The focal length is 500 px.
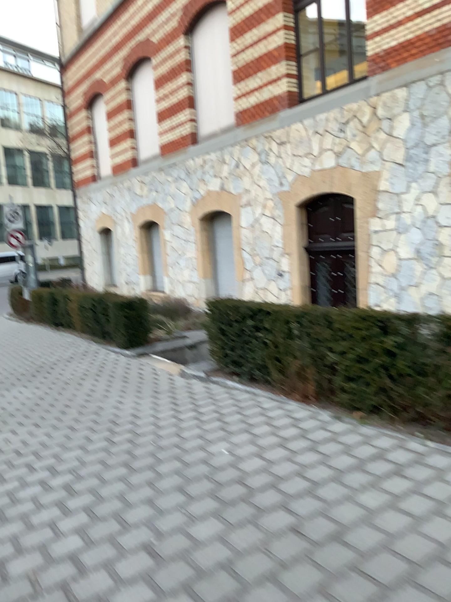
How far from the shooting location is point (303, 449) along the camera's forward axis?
3.33 m

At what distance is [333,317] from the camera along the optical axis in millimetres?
4039

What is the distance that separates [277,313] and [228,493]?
81.9 inches

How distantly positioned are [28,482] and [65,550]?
3.40ft

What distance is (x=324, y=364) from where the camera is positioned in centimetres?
416

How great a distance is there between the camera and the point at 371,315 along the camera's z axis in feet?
12.5

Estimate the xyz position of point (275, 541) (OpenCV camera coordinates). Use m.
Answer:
(0.24, 1.17, 2.36)

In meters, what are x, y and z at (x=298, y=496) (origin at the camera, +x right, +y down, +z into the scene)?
(0.40, 1.10, 2.72)

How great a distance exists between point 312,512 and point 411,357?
1.47 meters

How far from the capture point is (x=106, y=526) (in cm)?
264

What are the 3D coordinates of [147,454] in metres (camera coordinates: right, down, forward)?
(-0.55, 1.14, 3.56)

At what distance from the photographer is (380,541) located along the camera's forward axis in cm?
226

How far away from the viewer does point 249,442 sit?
354 centimetres

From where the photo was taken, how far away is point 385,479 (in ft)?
9.22

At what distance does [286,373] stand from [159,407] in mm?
1212

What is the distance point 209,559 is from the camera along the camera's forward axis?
2.29 metres

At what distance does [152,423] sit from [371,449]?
6.06ft

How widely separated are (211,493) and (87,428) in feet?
6.32
